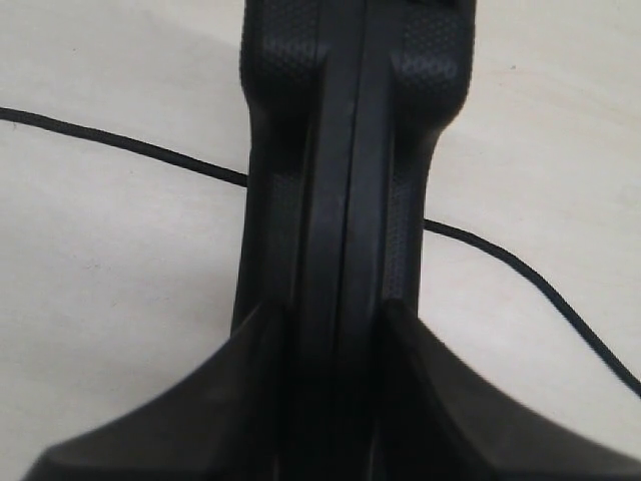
Q: Can you tell how far the surface at (46, 76) is from the camera?
A: About 32 centimeters.
Q: Distance of the surface at (73, 144) from the lens?
A: About 31 centimeters.
Q: The surface at (325, 392) and the surface at (115, 343): distance?
A: About 24 centimeters.
Q: Judging by depth only, is the surface at (115, 343) nearer to the viewer than the surface at (325, 392)?
A: No.
